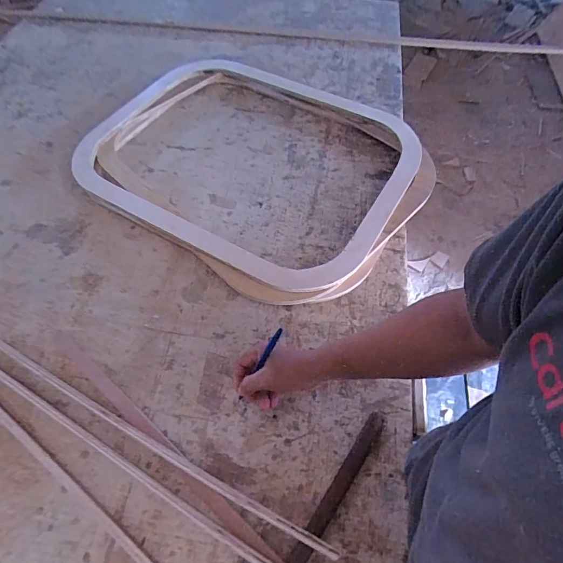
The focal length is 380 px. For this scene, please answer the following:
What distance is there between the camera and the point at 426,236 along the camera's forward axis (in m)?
1.69

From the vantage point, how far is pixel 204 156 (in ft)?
2.88

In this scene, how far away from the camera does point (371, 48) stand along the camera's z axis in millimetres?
1063

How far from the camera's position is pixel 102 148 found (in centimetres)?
85.6

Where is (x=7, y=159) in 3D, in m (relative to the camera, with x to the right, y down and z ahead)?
(-0.619, -0.276, 0.862)

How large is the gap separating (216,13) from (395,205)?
940 millimetres

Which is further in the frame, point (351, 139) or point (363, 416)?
point (351, 139)

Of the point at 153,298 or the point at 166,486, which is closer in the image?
the point at 166,486

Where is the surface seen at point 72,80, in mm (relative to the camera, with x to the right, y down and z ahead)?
(-567, -545, 1037)

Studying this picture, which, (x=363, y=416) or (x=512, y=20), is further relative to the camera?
(x=512, y=20)

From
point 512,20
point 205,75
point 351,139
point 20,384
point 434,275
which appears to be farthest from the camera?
point 512,20

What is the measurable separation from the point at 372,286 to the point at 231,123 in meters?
0.54

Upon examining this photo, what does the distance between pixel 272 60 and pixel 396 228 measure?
674mm

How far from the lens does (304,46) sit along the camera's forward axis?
3.654ft

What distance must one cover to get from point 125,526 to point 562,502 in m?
0.52

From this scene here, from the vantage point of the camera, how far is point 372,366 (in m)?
0.49

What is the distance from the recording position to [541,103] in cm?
188.7

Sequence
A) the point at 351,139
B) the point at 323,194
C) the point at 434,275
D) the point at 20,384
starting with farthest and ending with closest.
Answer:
the point at 434,275, the point at 351,139, the point at 323,194, the point at 20,384

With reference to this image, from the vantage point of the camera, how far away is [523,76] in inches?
74.98

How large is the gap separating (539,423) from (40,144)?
106.6 centimetres

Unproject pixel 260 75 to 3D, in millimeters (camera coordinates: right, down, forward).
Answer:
(-54, -540, 1000)

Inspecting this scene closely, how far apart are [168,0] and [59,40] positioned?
1.222 feet

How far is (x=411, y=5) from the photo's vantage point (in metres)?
2.26
